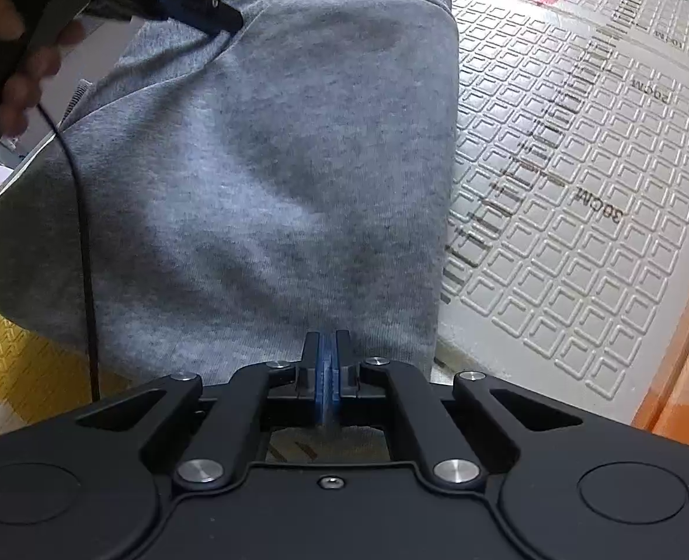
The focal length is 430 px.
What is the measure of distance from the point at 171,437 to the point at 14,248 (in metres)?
0.200

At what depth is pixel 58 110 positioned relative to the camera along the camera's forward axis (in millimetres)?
1046

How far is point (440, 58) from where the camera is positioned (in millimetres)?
205

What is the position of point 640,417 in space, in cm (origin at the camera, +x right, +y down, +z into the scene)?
(12.9, 6.3, 15.2)

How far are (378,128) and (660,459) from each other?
0.176m

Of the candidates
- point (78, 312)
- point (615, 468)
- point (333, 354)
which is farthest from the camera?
point (78, 312)

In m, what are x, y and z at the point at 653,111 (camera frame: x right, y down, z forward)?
(0.202, -0.104, 0.214)

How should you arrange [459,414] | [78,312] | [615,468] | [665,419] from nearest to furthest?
[615,468]
[459,414]
[665,419]
[78,312]

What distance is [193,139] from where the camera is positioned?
0.687 feet

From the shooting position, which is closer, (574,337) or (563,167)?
(574,337)

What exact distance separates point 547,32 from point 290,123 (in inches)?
8.58

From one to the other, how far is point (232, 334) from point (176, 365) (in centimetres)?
2.9

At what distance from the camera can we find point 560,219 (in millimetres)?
199

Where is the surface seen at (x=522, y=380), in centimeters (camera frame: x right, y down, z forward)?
(7.6, 4.4, 17.3)

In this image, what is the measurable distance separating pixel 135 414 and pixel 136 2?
0.818 feet

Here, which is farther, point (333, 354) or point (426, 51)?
point (426, 51)

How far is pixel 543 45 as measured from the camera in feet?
0.845

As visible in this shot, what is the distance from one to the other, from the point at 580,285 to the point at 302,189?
0.448ft

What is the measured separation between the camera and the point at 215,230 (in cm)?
18.2

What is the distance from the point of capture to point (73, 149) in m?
0.201

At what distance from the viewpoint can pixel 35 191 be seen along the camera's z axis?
0.191 m

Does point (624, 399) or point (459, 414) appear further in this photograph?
point (624, 399)

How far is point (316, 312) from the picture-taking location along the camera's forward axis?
163 millimetres
